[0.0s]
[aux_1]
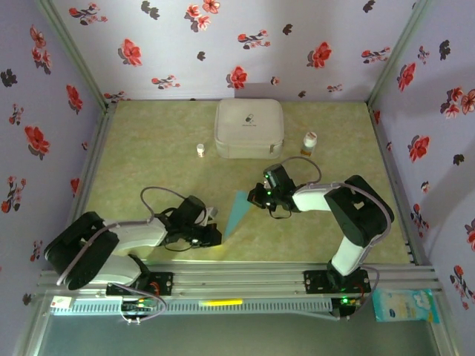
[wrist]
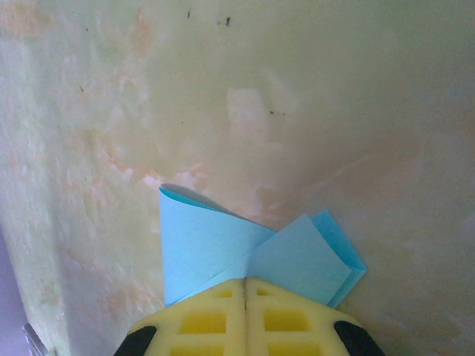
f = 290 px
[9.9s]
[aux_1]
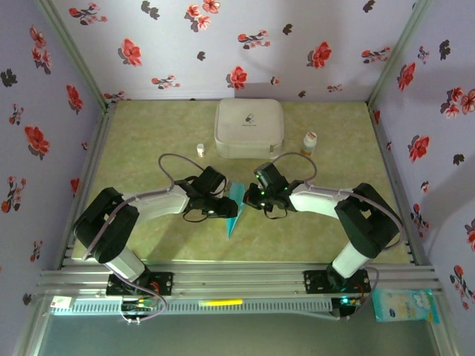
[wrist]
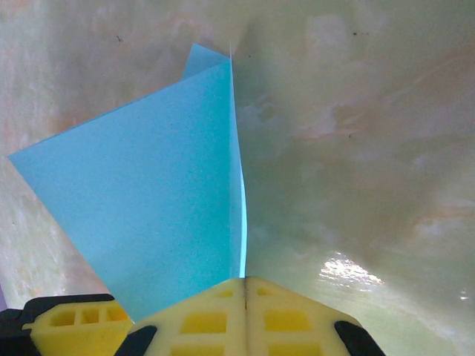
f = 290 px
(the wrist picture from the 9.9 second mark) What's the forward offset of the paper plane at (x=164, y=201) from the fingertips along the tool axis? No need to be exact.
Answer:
22 millimeters.
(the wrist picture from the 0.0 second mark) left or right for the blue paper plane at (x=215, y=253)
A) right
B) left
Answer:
B) left
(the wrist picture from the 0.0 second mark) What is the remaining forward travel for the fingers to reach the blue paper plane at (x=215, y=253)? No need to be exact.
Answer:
11 millimeters.
